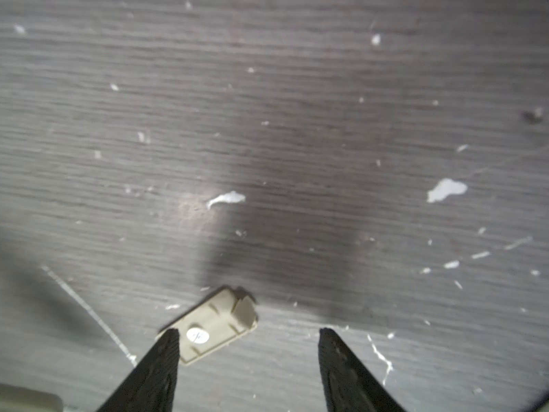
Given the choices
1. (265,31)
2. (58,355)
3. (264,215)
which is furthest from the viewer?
(58,355)

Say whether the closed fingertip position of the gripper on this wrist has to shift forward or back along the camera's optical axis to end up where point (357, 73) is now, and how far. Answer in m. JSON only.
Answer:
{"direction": "back", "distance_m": 0.022}

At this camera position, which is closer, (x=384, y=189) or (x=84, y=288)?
(x=384, y=189)

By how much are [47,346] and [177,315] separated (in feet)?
0.34

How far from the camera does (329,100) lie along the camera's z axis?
0.244 ft

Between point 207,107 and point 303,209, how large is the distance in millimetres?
48

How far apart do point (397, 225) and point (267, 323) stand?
70mm

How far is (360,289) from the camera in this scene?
3.90 inches

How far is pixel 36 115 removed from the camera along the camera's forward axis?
0.08 meters

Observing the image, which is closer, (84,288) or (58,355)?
(84,288)

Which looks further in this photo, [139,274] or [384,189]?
[139,274]

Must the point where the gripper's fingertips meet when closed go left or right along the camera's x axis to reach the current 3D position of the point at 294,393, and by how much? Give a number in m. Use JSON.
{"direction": "right", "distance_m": 0.022}

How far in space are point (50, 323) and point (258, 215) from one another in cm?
14.7

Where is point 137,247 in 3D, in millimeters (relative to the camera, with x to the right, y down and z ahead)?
(-63, 18, 99)

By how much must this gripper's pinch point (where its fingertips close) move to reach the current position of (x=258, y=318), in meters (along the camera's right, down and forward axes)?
(0.003, -0.001, 0.016)

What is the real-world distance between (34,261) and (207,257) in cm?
9.6

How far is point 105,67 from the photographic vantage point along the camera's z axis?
0.07 metres

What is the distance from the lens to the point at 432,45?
0.07 metres

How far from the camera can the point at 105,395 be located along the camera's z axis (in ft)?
0.48

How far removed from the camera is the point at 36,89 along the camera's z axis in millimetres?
77

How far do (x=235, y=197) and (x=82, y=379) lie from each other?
0.564 ft

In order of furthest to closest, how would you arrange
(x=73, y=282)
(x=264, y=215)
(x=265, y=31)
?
(x=73, y=282)
(x=264, y=215)
(x=265, y=31)

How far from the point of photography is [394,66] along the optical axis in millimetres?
70

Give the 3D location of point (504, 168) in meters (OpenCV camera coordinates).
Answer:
(0.070, -0.011, 0.079)

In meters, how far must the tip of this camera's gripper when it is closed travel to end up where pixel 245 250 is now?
0.03

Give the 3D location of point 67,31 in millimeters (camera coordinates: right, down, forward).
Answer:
(-69, -55, 70)

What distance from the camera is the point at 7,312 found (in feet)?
0.41
